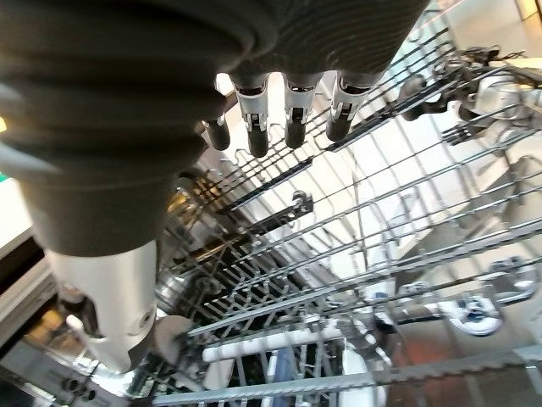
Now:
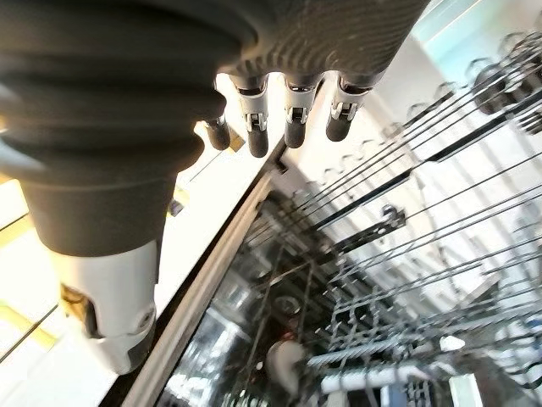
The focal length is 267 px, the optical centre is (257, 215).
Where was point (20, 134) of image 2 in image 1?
on the gripper
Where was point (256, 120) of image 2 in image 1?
on the gripper
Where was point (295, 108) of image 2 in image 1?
on the gripper
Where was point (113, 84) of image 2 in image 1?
on the gripper
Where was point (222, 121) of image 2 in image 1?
on the gripper
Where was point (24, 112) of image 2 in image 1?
on the gripper
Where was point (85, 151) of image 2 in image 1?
on the gripper
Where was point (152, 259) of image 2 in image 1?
on the gripper
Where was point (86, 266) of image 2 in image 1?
on the gripper
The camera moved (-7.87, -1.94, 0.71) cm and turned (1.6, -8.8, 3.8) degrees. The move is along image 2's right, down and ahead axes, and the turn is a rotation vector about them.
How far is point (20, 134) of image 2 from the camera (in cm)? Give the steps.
Same point in image 1: it moves with the camera, so can't triangulate
Depth ≈ 4.8 cm
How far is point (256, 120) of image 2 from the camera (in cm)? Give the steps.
Same point in image 1: it moves with the camera, so can't triangulate
Depth ≈ 16.7 cm
